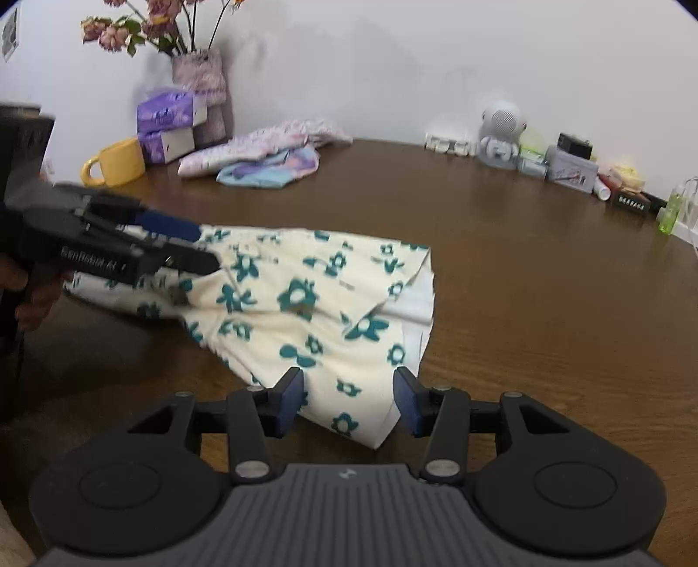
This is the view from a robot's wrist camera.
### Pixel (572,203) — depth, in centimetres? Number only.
44.2

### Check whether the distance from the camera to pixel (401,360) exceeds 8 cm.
yes

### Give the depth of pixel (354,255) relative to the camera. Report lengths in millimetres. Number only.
265

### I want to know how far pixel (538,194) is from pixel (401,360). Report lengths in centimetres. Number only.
44.3

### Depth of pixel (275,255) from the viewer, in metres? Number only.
0.254

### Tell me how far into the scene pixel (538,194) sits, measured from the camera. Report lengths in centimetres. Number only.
45.3

